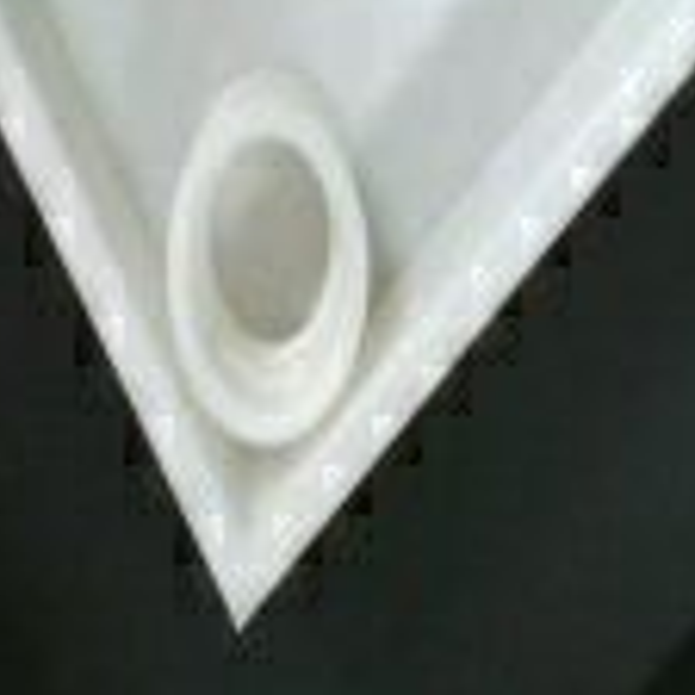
Say the depth of the round socket near (x=269, y=238). Use inches. ~7.6 inches
How far is the spot at (x=679, y=412) beyond the spot at (x=499, y=257) as seen from the camera? Use inches. ~1.3 inches
How far into the scene is the spot at (x=350, y=363), counting from the camera? Use inches. ~7.2 inches
Please determine how far apart the spot at (x=350, y=363) and the round socket near (x=269, y=238) are. Use inches. ~0.9 inches
Compute the norm of the vector from the spot at (x=499, y=257) to the spot at (x=195, y=493). Use inches. ~2.3 inches
Estimate, in the real 3D scene, the distance from the spot at (x=679, y=412) to the spot at (x=9, y=338). Use inches. ~5.3 inches
Q: distance between the spot at (x=356, y=89) and the spot at (x=214, y=226)? Use inches. ~1.2 inches
Please tell me the depth of the spot at (x=195, y=493) as seen from the camera. Use inches. ~6.9 inches
